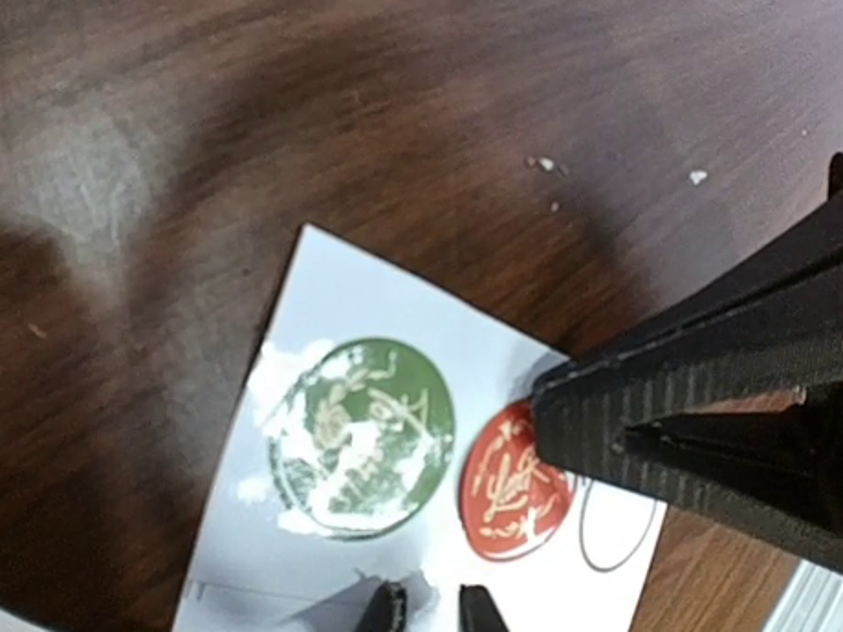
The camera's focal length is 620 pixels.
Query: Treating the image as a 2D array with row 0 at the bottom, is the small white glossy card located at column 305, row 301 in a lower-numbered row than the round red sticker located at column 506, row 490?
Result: no
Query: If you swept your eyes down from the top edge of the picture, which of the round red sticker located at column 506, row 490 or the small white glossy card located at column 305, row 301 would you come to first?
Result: the small white glossy card
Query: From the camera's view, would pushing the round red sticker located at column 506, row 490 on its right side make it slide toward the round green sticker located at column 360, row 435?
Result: yes
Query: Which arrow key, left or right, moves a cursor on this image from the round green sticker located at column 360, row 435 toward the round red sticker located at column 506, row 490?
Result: right
